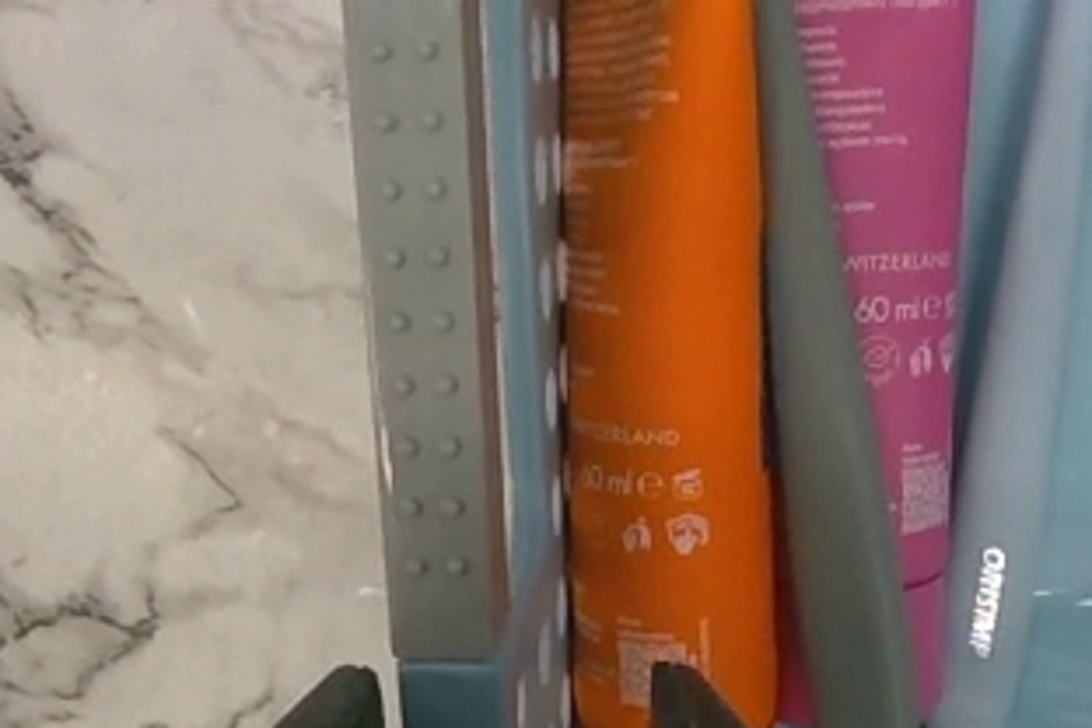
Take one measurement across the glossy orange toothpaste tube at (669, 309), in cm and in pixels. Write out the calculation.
True span ≈ 2.6 cm
Edges: (563, 313), (762, 307)
Span in the image = sqrt((762 - 563)^2 + (313 - 307)^2) = 199 px
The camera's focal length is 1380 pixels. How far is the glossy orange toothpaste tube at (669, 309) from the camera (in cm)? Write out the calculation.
Distance = focal length * true span / span in the image = 1380 * 2.6 / 199 = 18.0 cm
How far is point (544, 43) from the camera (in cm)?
17.1
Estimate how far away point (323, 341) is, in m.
0.220
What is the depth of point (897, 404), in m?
0.189
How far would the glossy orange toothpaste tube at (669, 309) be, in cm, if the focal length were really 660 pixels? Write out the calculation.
Distance = focal length * true span / span in the image = 660 * 2.6 / 199 = 8.6 cm
